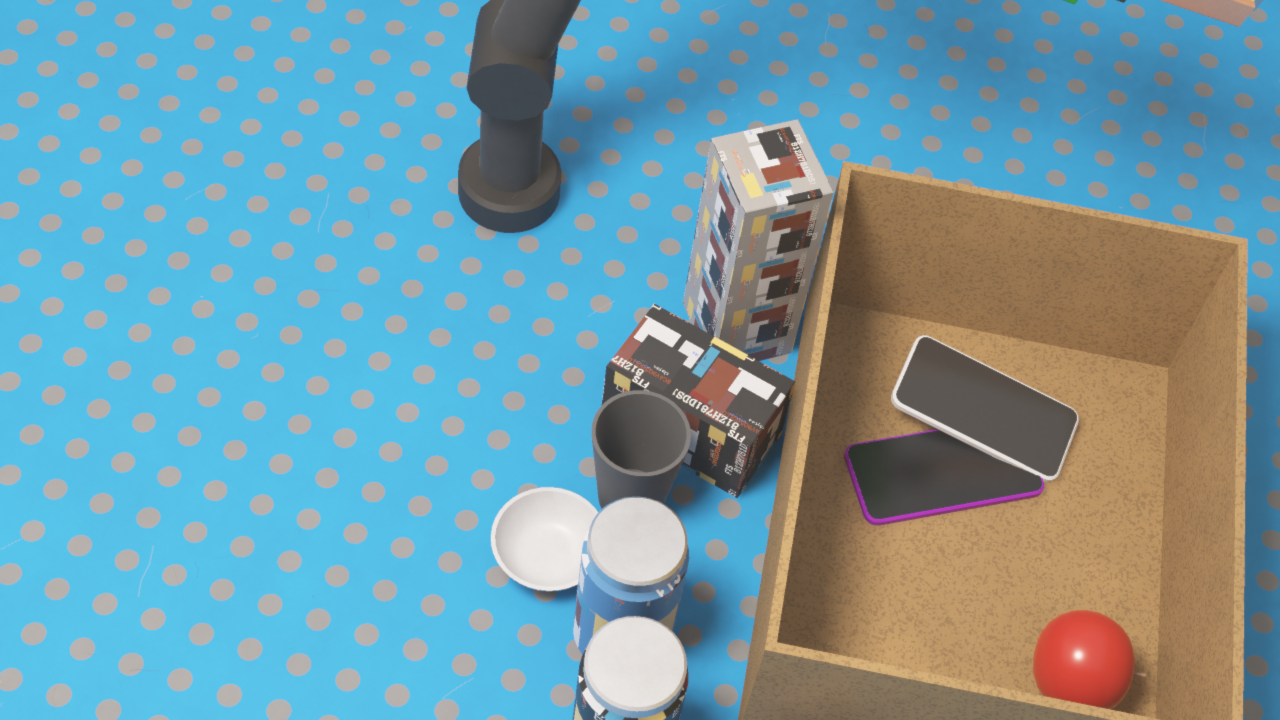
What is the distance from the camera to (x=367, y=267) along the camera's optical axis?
1.546 meters

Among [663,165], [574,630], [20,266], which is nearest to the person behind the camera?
[574,630]

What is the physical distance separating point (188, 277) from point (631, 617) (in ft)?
1.665

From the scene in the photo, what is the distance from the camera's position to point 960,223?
1449 millimetres

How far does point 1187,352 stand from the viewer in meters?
1.499

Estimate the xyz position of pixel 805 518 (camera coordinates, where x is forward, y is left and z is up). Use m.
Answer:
(1.450, -0.124, -0.119)

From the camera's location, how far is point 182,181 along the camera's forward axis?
1578mm

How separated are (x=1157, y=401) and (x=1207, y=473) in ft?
0.545

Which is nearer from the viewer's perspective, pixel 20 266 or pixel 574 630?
pixel 574 630

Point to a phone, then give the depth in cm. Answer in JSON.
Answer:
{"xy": [931, 477], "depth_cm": 146.8}

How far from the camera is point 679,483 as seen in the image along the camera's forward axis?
57.53 inches

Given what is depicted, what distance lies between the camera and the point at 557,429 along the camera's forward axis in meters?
1.479

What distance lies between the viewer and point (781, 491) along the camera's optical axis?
1378 millimetres

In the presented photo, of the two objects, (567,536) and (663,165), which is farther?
(663,165)

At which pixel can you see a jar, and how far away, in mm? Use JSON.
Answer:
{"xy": [630, 566], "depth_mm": 1259}

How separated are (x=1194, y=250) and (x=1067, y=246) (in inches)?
3.60

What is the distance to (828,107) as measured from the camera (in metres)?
1.677

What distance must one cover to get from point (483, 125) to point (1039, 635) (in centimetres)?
56.9

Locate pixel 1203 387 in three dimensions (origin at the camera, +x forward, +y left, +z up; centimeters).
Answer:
(143.1, -41.6, -2.0)
